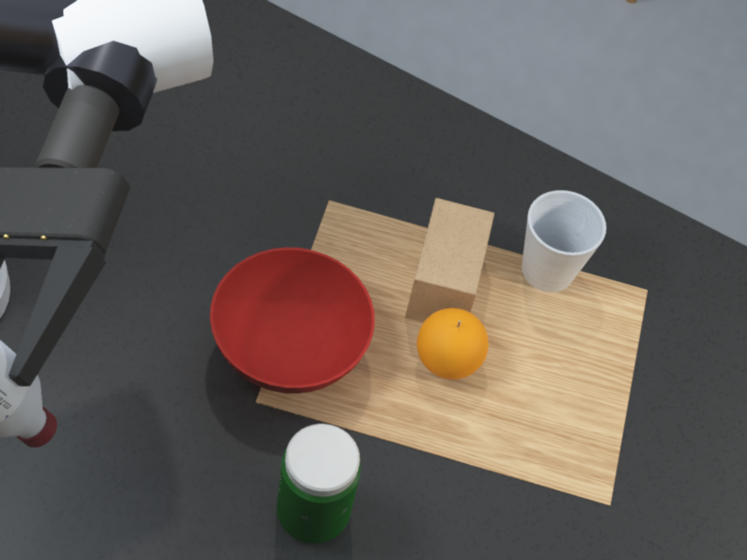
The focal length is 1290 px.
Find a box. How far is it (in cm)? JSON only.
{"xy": [450, 260], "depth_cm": 131.8}
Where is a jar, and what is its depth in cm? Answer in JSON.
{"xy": [317, 483], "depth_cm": 111.8}
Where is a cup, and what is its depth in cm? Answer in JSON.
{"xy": [561, 232], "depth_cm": 140.6}
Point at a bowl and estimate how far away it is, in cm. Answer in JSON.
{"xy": [292, 320], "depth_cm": 134.1}
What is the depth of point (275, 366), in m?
1.309
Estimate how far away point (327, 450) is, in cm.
113.6
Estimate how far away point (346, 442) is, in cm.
114.3
